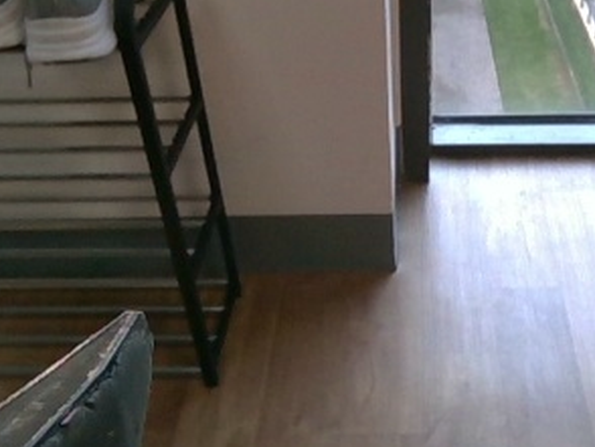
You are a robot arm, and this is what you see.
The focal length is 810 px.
### Let me check the distance from the rack at <156, 132> to the spot at pixel <375, 215>. Report lengths in centimeters.
38.1 centimeters

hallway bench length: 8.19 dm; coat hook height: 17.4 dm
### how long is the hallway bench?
the hallway bench is 8.19 dm long.

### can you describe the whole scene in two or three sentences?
it's an indoor corner with a wood-look floor and a pale wall with a dark baseboard. a black rack with thin bars is on the left, with light-soled footwear up top and a worn dark gripper finger poking in below. on the right, daylight comes through glass, with grass and a paved strip outside.

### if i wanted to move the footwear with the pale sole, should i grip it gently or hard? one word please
gently

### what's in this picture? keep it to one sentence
a dark metal rack with footwear on top stands against a pale wall on a wood-look floor, next to a window or glass door.

### How much distance separates the camera from the rack at <156, 132>? Report lengths in centimeters.
90.1 centimeters

